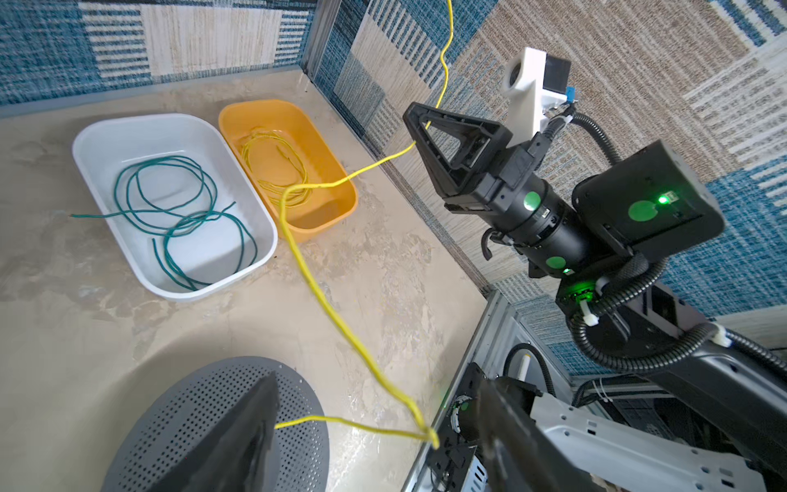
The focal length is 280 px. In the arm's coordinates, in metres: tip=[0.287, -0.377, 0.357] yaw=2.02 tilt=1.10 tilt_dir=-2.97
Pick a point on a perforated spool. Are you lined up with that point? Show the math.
Perforated spool: pixel (187, 411)
Spot straight below the gripper: (245, 420)
Offset right in the image ≈ -0.064 m
Offset up in the image ≈ 0.005 m
Image right, in the arm's axes = (cos(yaw), sin(yaw)) = (cos(2.02), sin(2.02)) = (-0.434, 0.901)
Image up, in the arm's axes = (-sin(yaw), cos(yaw)) = (-0.901, -0.434)
Move = offset right × image right + offset up × image up = -0.064 × (-0.434, 0.901) + 0.005 × (-0.901, -0.434) = (0.023, -0.060) m
Target = tip + move = (0.287, -0.377) + (0.023, -0.060) = (0.310, -0.437) m
Distance to move = √(0.023² + (-0.060)²) = 0.064 m
Lined up (within 0.02 m)? 0.064 ≥ 0.02, so no
